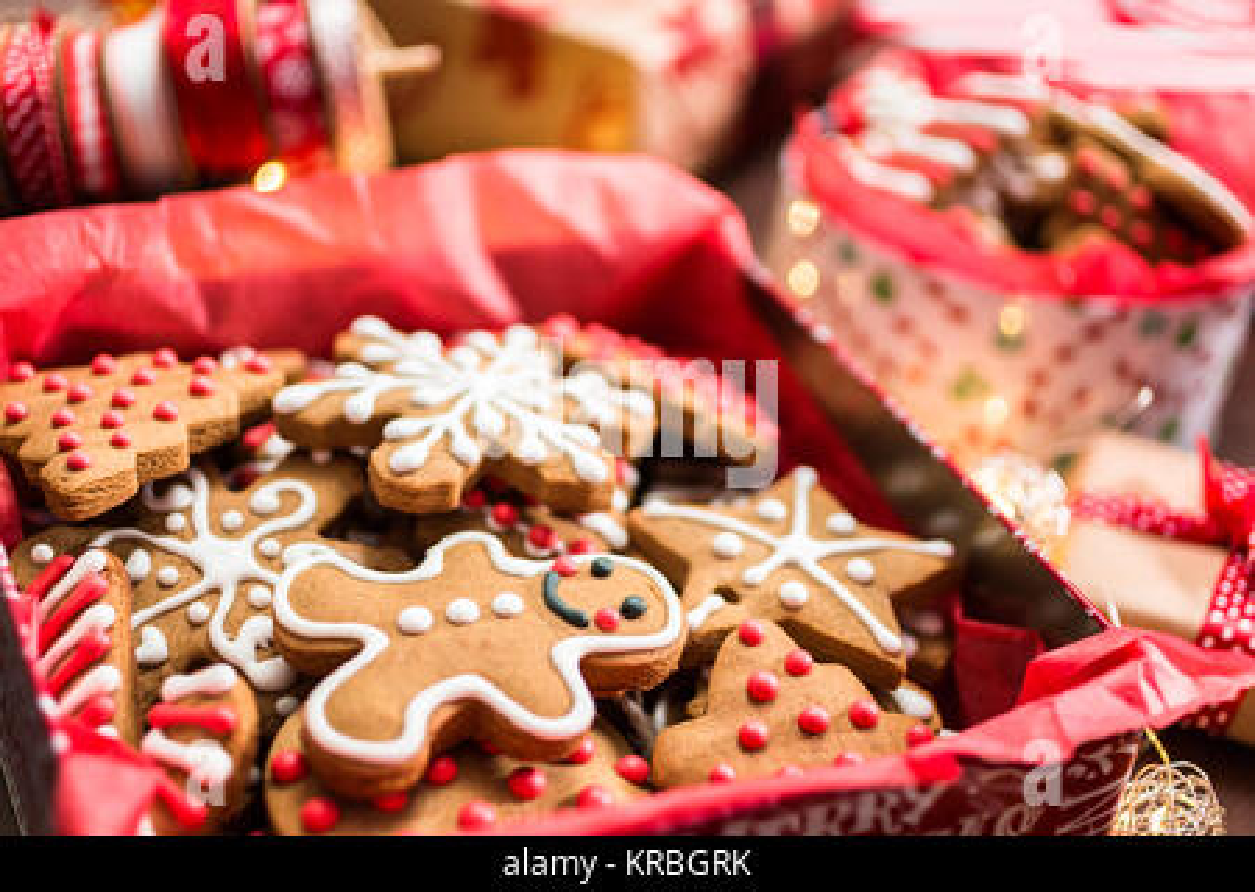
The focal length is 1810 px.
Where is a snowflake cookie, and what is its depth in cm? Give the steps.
Position in the image: (467, 416)
Edge pixels: (280, 394), (651, 439)
Size in the image = √((651 − 280)² + (439 − 394)²) = 374 px
Actual size ≈ 8.2 cm
Depth = focal length × actual size / size in the image = 1810 × 8.2 / 374 = 39.7 cm
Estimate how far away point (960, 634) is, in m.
0.40
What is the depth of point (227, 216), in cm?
44.1
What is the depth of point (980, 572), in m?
0.41
